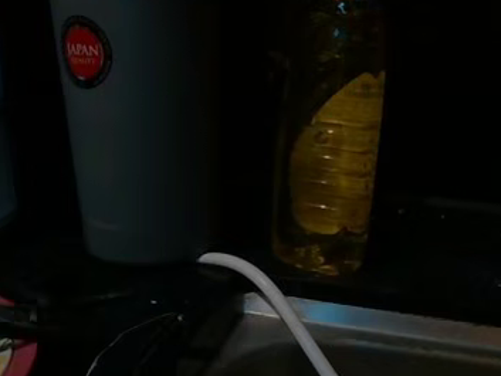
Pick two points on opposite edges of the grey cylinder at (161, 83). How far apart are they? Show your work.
Real size ≈ 11.1 cm
Edge pixels: (64, 98), (216, 76)
Size in pixels = √((216 − 64)² + (98 − 76)²) = 154 px
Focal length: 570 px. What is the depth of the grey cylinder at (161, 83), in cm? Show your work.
Distance = focal length × real size / size in pixels = 570 × 11.1 / 154 = 41.1 cm
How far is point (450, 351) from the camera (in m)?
0.43
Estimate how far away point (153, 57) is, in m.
0.40
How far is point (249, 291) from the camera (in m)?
0.46
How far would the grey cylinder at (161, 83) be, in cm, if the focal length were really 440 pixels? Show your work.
Distance = focal length × real size / size in pixels = 440 × 11.1 / 154 = 31.7 cm
